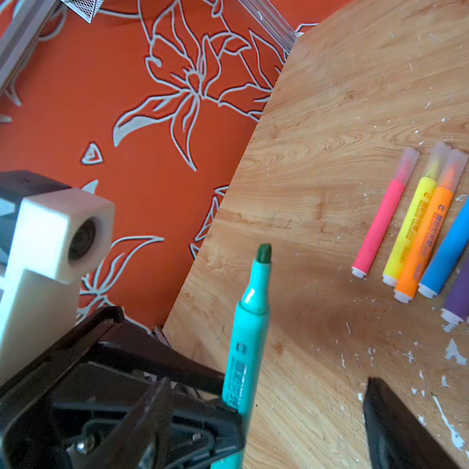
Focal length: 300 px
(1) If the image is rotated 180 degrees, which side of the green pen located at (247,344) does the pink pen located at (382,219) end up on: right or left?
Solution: left
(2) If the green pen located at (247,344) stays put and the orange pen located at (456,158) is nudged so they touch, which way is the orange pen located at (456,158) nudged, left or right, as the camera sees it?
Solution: left
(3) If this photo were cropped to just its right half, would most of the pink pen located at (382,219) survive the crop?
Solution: yes
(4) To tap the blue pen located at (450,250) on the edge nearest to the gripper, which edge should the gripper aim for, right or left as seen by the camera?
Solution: left
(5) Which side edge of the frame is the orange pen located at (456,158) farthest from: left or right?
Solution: left
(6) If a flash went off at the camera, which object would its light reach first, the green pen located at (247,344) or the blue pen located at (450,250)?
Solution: the green pen
